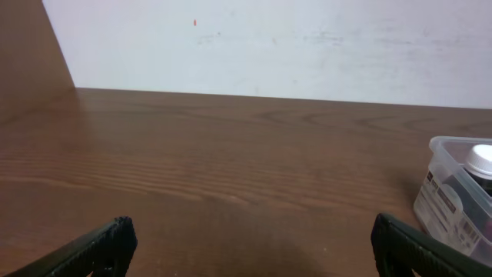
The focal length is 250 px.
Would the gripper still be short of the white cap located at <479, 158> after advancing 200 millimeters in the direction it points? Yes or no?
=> no
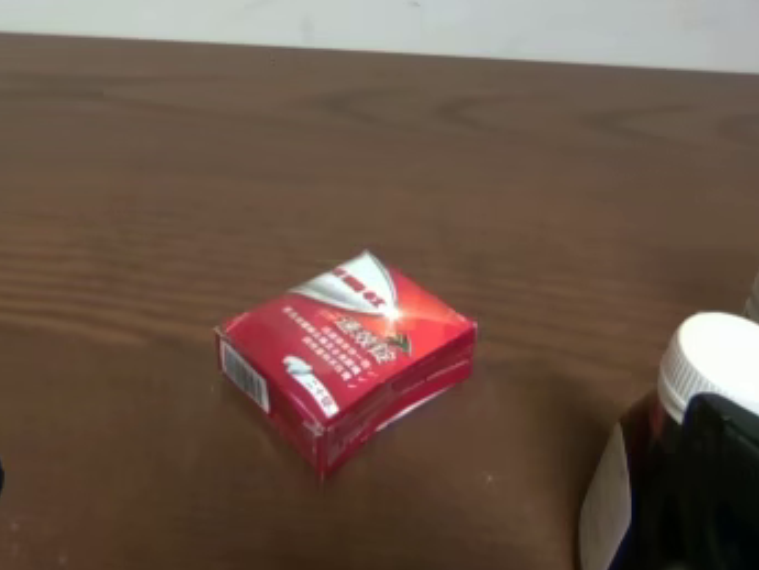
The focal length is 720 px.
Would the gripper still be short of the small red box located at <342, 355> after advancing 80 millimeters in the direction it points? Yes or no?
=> yes
